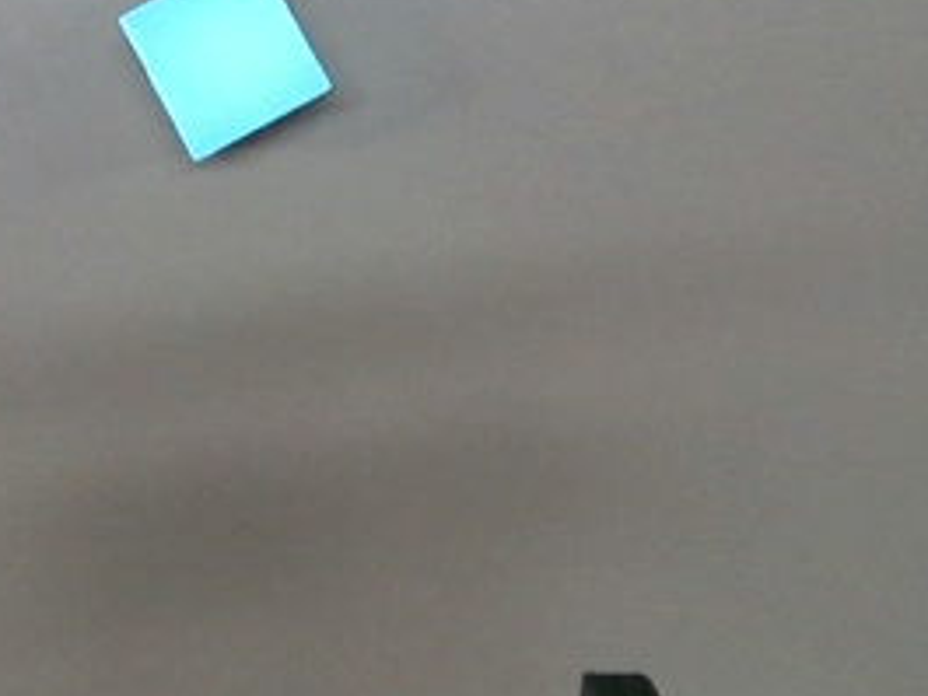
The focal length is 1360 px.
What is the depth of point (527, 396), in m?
0.585
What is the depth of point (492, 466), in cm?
58.9
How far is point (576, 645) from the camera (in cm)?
60.0
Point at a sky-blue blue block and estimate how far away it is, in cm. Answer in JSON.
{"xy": [225, 50], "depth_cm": 53.1}
